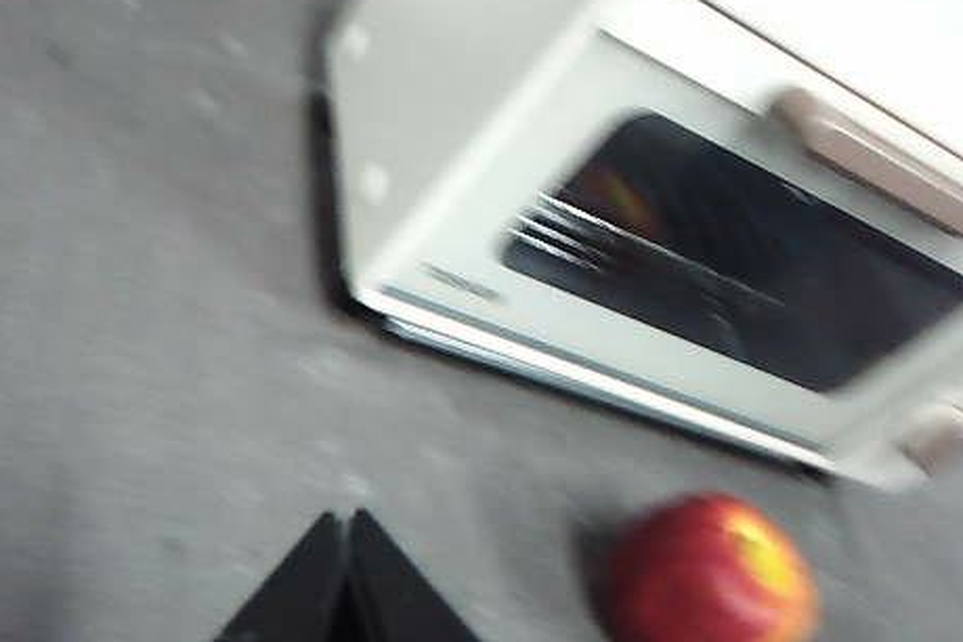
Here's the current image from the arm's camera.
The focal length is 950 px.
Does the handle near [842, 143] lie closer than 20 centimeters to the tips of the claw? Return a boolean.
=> false
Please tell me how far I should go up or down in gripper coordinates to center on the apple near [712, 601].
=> down by 16.0 centimeters
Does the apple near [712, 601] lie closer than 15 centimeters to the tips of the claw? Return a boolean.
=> false
